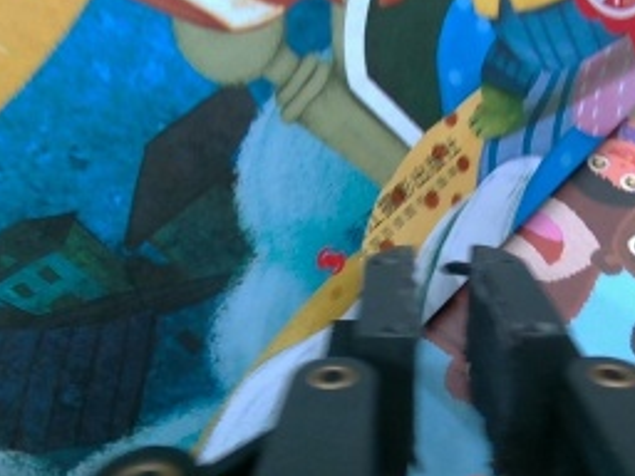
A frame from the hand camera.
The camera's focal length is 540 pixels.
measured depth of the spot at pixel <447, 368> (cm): 10.9
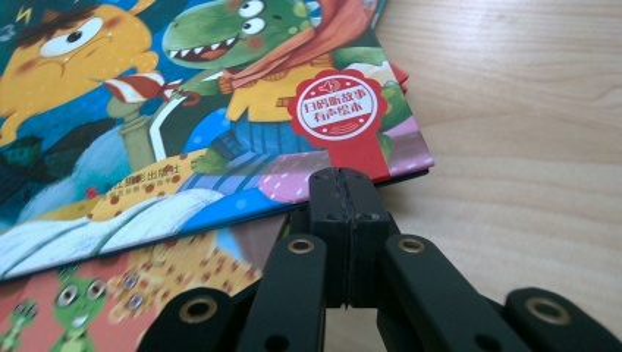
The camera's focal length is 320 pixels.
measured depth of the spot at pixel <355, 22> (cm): 14.2
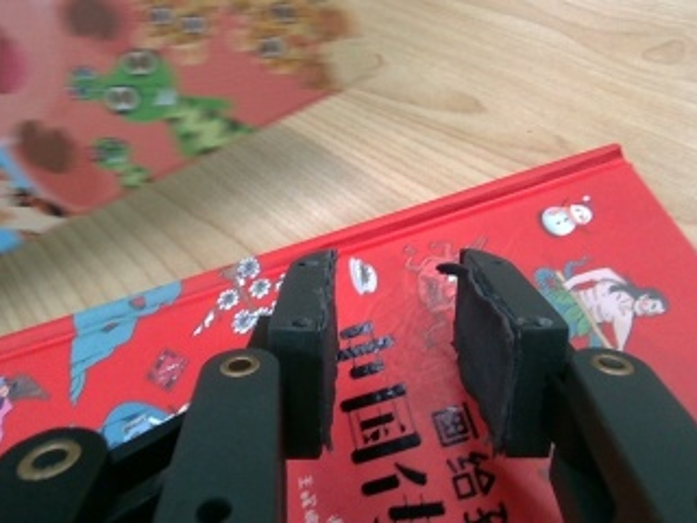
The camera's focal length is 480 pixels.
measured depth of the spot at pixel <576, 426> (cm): 6.4
